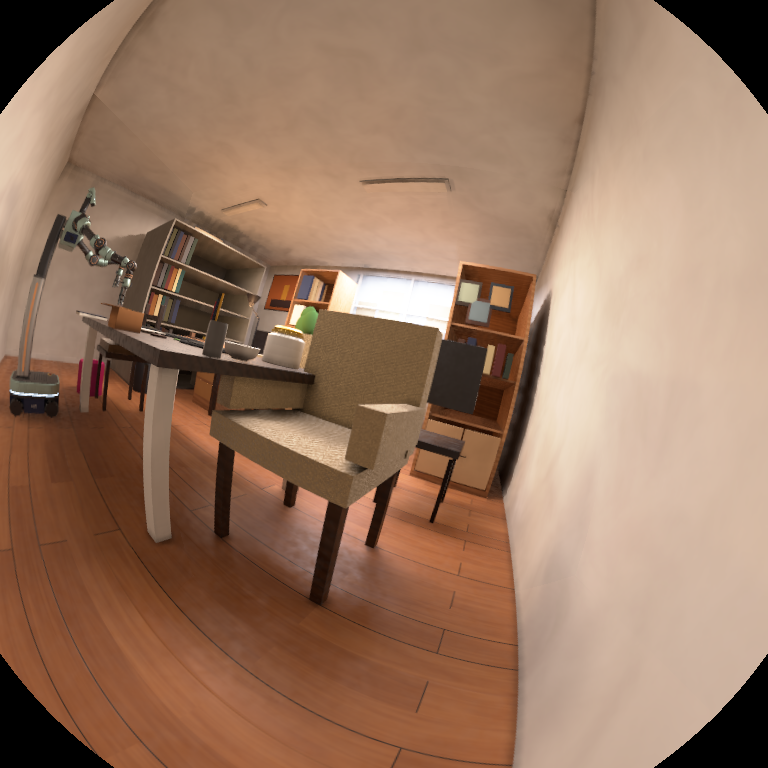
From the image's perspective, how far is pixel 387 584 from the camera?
38.27 inches

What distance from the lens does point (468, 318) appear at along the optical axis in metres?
2.447

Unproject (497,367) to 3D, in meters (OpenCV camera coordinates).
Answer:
(0.969, -0.141, 2.280)

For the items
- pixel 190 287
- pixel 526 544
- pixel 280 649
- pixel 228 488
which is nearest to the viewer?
pixel 280 649

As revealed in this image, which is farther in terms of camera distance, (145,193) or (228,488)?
(145,193)

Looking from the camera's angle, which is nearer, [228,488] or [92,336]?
[228,488]

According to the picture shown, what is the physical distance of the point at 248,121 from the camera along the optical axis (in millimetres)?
1468

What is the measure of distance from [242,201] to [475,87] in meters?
3.220

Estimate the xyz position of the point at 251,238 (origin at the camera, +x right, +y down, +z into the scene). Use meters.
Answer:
(-2.377, -2.610, 4.226)

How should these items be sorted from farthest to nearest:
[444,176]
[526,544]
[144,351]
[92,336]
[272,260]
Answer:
1. [272,260]
2. [444,176]
3. [92,336]
4. [526,544]
5. [144,351]

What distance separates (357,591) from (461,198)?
3.063 m

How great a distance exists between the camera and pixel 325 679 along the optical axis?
1.488 feet

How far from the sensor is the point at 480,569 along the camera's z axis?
46.06 inches

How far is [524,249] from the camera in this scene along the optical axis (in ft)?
9.161

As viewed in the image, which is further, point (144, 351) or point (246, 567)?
point (246, 567)

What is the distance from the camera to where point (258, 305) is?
18.793 ft

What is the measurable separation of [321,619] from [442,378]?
1743 mm

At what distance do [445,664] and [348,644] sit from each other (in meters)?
0.318

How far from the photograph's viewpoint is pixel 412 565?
1.145 metres

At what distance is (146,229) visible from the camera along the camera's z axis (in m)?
2.853

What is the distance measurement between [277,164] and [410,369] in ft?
8.728

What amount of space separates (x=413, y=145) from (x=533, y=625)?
9.713 ft

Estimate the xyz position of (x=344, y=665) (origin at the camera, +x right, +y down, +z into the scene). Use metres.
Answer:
(-0.114, 0.813, 0.521)
